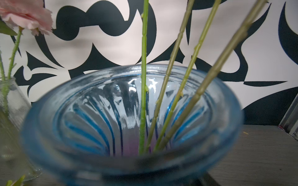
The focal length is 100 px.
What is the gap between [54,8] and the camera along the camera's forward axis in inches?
11.55

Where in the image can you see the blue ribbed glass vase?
(128, 112)

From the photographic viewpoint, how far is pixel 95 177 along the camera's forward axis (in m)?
0.07

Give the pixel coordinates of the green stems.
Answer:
(143,64)

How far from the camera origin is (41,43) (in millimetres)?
342

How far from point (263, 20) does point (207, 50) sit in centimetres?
12.4

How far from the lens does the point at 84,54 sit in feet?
1.11

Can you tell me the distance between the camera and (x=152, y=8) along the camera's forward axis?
0.27 metres

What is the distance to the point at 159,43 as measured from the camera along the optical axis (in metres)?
0.30

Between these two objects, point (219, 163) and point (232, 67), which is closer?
point (219, 163)

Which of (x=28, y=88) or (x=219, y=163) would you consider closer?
(x=219, y=163)

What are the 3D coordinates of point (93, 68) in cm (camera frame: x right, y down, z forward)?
(-16.4, -8.1, 35.3)

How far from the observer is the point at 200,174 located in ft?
0.21

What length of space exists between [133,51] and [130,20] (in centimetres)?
7.5

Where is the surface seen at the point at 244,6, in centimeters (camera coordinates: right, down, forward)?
(23.8, -19.0, 24.3)

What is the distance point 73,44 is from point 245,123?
609 mm

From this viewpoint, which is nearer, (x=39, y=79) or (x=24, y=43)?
(x=24, y=43)

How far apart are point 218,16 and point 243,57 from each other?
126mm

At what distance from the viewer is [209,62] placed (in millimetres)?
299
